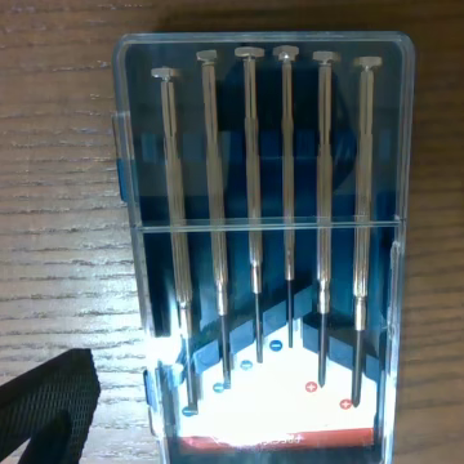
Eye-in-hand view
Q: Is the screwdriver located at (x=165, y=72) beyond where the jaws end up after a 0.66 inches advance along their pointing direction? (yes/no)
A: Yes.
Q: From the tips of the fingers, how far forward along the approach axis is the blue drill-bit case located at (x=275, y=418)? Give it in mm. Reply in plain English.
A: The approach depth from the fingertips to the blue drill-bit case located at (x=275, y=418) is about 24 millimeters.
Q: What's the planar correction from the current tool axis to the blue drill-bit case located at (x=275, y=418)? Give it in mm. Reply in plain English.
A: To center the blue drill-bit case located at (x=275, y=418) on the tool axis, the gripper moves 6 millimeters to the left and 39 millimeters down.
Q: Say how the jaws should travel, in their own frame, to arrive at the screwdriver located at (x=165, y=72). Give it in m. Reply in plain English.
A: The TCP reaches the screwdriver located at (x=165, y=72) after a tool-frame translation of 0.031 meters to the left, 0.064 meters up and 0.036 meters forward.
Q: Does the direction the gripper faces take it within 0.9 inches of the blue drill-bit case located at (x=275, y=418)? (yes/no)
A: No.
